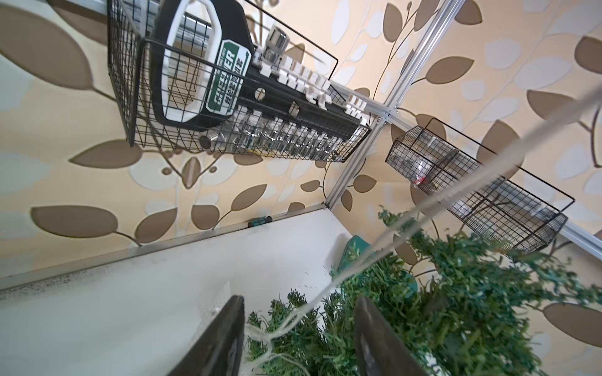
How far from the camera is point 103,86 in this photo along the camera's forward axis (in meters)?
0.27

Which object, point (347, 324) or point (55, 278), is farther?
point (55, 278)

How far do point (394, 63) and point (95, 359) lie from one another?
880 millimetres

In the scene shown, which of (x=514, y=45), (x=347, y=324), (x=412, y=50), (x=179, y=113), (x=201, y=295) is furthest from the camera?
(x=412, y=50)

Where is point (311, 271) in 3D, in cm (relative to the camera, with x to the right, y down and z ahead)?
(3.2, 22.4, 59.7)

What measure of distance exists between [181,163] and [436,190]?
63.9 centimetres

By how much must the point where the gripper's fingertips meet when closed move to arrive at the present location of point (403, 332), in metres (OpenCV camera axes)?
(0.072, 0.045, 0.052)

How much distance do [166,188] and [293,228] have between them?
0.39 m

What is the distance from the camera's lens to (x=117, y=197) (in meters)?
0.37

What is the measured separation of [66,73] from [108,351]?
365mm

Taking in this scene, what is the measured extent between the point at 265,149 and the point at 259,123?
0.04m

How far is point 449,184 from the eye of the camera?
59.0 centimetres

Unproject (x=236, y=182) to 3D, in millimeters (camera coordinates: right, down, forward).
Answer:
(-160, -11, 526)

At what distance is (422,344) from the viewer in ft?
0.44

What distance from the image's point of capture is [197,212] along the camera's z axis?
504 millimetres

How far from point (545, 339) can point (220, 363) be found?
2.778 ft

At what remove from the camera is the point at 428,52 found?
64.1 centimetres

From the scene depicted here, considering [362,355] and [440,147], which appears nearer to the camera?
[362,355]

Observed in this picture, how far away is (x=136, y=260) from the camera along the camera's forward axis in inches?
16.72

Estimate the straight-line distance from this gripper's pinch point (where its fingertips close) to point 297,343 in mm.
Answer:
175

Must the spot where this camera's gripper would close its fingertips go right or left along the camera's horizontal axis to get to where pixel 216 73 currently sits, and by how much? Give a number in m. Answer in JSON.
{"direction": "left", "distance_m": 0.085}

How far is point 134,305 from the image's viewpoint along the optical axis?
1.217ft

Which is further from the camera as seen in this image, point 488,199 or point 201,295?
point 488,199

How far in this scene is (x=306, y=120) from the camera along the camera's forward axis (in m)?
0.31

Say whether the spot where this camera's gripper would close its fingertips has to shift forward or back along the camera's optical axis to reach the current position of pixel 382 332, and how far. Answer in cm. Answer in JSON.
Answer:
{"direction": "back", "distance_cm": 2.5}

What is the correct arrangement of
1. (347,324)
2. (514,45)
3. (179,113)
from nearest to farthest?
(347,324)
(179,113)
(514,45)

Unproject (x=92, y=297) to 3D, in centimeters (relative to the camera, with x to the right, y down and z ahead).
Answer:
(-35.2, 17.4, 35.4)
